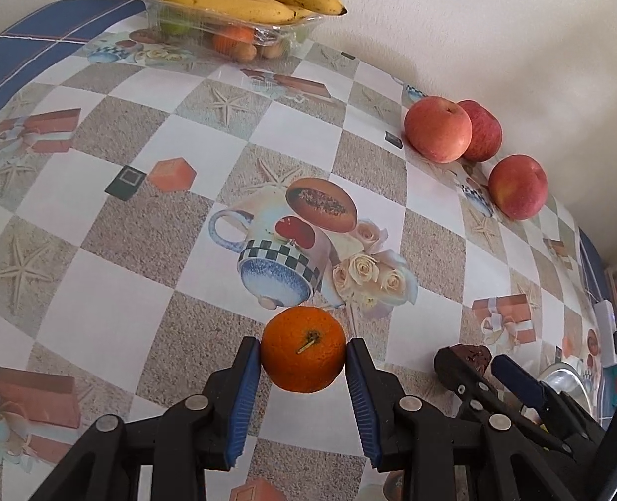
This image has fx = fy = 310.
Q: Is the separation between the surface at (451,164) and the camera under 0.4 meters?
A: yes
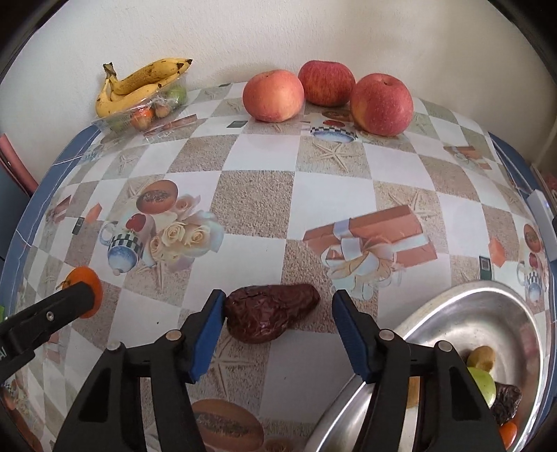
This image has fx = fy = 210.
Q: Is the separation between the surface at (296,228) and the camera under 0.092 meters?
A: no
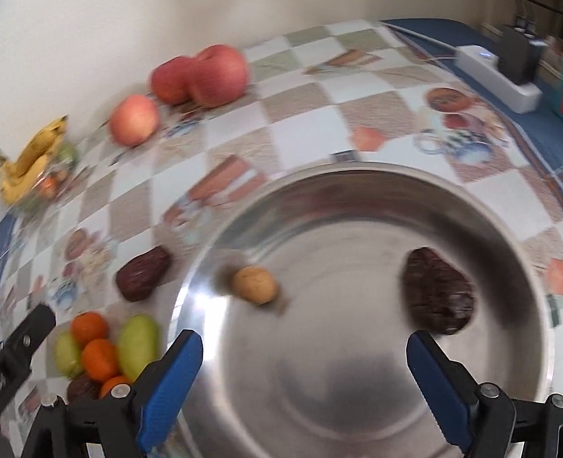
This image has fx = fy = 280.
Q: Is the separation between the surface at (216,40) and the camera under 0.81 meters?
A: yes
